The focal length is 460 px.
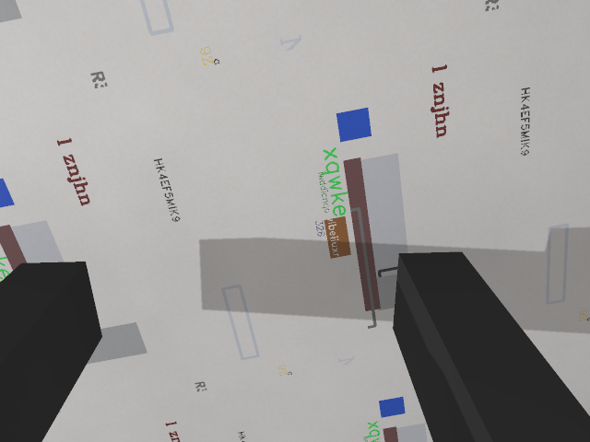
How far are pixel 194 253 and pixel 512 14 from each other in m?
0.092

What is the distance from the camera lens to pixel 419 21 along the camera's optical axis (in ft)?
0.326

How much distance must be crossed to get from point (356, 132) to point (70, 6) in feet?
0.217

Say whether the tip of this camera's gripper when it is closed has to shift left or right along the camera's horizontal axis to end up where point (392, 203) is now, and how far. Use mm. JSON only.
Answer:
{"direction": "right", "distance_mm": 35}

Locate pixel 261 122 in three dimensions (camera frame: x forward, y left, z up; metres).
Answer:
(0.106, 0.008, 0.023)

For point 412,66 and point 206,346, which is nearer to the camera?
point 412,66

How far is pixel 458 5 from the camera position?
0.099m

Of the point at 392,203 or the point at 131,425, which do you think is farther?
the point at 131,425

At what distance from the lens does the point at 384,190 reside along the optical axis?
113 mm

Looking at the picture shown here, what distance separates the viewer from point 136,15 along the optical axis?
9.6 cm

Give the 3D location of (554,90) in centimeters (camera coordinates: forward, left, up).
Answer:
(10.6, -6.0, 3.0)

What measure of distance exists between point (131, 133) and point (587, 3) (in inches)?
4.11

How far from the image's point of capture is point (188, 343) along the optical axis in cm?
12.7

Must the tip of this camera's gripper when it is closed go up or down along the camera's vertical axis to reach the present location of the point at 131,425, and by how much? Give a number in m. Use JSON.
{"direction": "down", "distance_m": 0.044}

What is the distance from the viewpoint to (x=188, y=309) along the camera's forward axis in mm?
123

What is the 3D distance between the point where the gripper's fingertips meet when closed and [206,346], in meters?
0.033

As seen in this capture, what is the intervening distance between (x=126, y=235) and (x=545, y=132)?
105 millimetres

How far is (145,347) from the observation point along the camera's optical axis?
0.127 meters

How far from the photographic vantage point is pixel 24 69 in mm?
99

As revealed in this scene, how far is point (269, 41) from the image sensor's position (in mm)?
99

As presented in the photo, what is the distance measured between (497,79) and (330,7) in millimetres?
41

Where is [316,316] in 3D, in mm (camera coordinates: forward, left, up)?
(126, -6, -26)

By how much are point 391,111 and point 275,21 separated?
0.033 meters

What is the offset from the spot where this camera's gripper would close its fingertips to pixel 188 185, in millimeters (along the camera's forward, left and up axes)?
(7, 14, 25)
